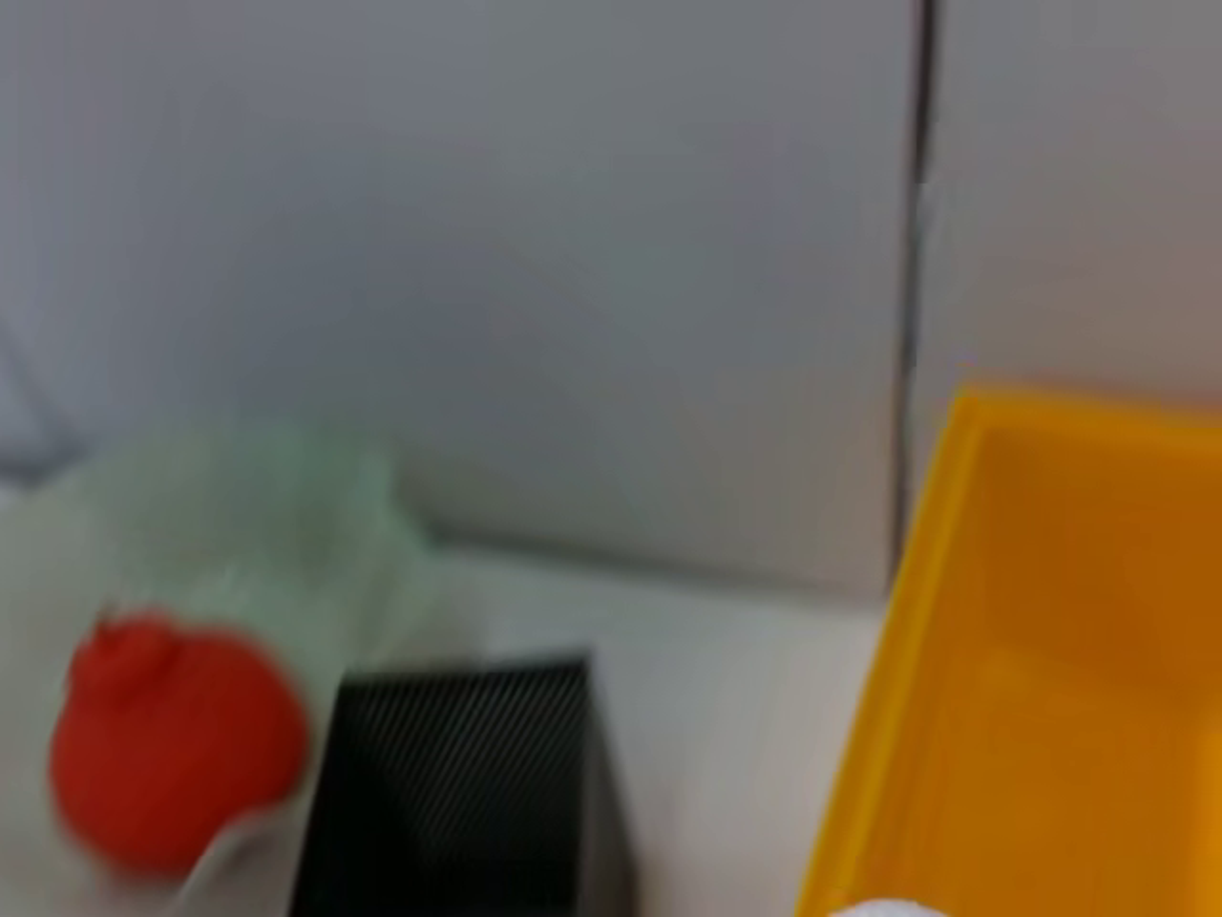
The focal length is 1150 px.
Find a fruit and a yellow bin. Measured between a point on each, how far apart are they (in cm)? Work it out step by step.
Fruit: at (170, 746), depth ~ 38.7 cm
Yellow bin: at (1032, 650), depth ~ 40.4 cm
Difference in the image plane ~ 29.3 cm
Depth difference = 40.4 - 38.7 = 1.7 cm
Straight-line distance = sqrt(difference in the image plane**2 + depth difference**2) = sqrt(29.3**2 + 1.7**2) = 29.3 cm
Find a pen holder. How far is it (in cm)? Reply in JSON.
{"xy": [457, 784], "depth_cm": 35.4}
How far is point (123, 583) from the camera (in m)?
0.500
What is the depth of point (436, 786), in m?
0.354
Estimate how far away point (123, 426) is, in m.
0.533
